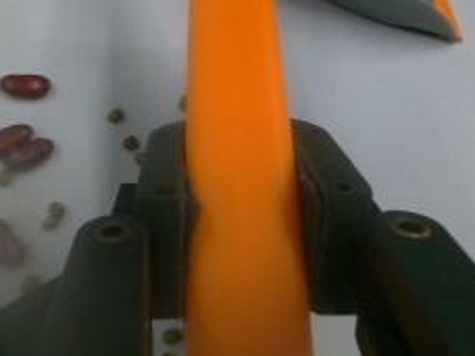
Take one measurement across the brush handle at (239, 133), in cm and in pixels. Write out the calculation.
Physical size ≈ 2.1 cm
Endpoints: (186, 135), (290, 132)
Size in the image = √((290 − 186)² + (135 − 132)²) = 104 px
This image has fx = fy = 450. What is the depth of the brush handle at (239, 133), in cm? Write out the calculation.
Depth = focal length × physical size ÷ size in the image = 450 × 2.1 ÷ 104 = 9.1 cm
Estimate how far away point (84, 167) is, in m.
0.149
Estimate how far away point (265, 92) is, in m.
0.091
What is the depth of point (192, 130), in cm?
9.1
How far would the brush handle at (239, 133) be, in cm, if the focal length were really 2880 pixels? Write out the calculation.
Depth = focal length × physical size ÷ size in the image = 2880 × 2.1 ÷ 104 = 58.2 cm
